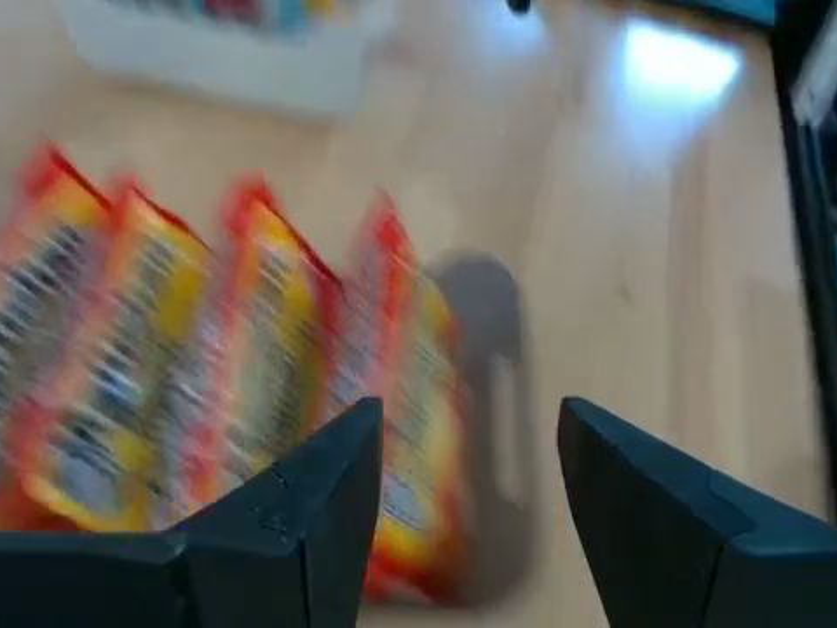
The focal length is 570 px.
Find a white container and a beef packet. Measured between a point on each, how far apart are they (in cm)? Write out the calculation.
White container: pixel (293, 72), depth ≈ 33.4 cm
Beef packet: pixel (243, 398), depth ≈ 17.9 cm
Difference across the image ≈ 17.3 cm
Depth difference = 33.4 − 17.9 = 15.5 cm
Distance = √(difference across the image² + depth difference²) = √(17.3² + 15.5²) = 23.2 cm
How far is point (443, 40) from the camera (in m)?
0.447
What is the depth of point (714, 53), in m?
0.512
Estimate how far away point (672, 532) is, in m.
0.066
